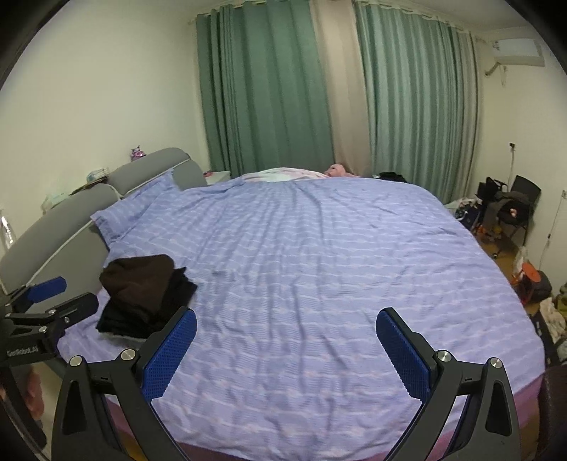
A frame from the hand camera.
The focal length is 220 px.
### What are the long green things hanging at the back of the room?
They are curtains.

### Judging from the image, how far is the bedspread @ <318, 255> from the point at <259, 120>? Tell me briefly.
About 190.7 cm.

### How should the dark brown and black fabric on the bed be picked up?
Pinch a raised fold of the fabric and lift it slowly so that it doesn't drag the bedding along.

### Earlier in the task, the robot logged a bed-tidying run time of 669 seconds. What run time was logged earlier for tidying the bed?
The logged run time was 669 seconds.

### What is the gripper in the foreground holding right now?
The gripper is not holding anything.

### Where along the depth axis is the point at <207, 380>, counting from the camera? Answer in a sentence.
It's roughly 45.3 cm from the lens.

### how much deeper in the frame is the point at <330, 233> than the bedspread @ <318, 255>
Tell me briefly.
12.7 cm farther.

